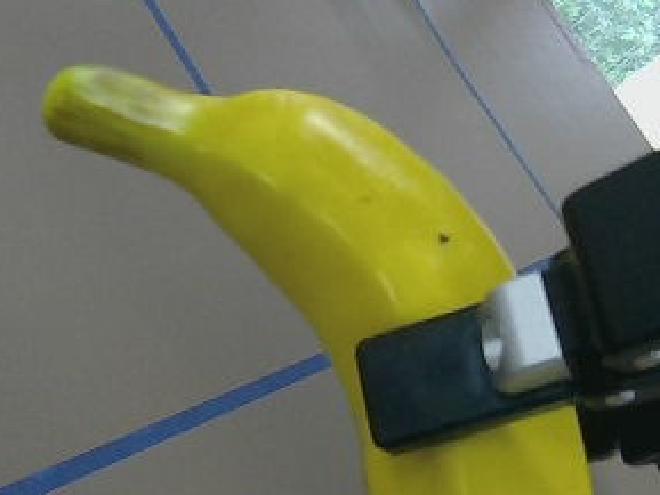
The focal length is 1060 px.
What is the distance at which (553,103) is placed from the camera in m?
1.161

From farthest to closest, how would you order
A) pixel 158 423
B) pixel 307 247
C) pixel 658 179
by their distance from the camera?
pixel 158 423 → pixel 307 247 → pixel 658 179

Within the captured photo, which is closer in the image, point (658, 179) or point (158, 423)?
point (658, 179)

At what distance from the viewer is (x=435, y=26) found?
3.440 ft

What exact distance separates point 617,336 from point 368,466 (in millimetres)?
71

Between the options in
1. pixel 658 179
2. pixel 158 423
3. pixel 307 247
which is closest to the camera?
pixel 658 179

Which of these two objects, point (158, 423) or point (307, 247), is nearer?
point (307, 247)

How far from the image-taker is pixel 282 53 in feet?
2.650

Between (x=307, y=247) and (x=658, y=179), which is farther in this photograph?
(x=307, y=247)

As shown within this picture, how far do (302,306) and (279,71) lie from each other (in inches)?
23.06

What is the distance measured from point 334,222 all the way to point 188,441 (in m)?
0.324

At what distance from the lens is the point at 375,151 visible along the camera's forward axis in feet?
0.738

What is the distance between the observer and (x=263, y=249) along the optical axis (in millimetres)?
222

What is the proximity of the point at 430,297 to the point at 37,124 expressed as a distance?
16.24 inches

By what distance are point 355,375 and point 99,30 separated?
503 mm

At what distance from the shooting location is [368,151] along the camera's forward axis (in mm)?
224

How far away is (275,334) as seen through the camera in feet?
1.999

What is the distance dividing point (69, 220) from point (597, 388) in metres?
0.412

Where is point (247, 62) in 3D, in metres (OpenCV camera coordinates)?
(-0.058, -0.130, 0.764)

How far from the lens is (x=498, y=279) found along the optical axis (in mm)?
215

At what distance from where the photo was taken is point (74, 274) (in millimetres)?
526

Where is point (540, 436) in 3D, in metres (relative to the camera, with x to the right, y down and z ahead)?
(0.041, 0.037, 0.204)

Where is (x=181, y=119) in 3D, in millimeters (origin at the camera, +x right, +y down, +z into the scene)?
(-32, -27, 233)
